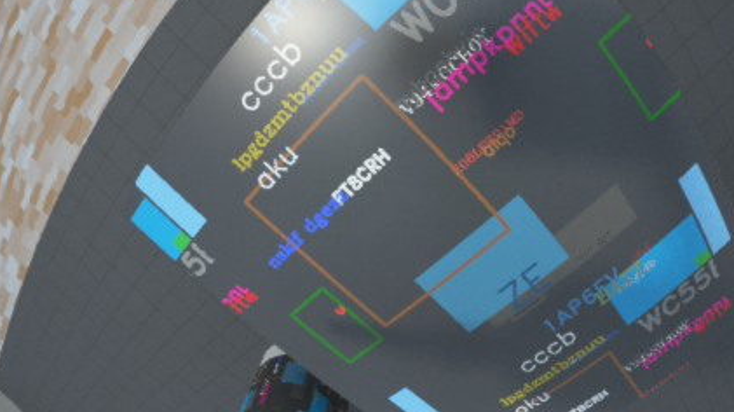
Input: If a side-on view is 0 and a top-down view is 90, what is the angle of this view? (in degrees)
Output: 68
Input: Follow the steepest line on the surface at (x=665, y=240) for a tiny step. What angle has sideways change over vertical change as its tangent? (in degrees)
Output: 90
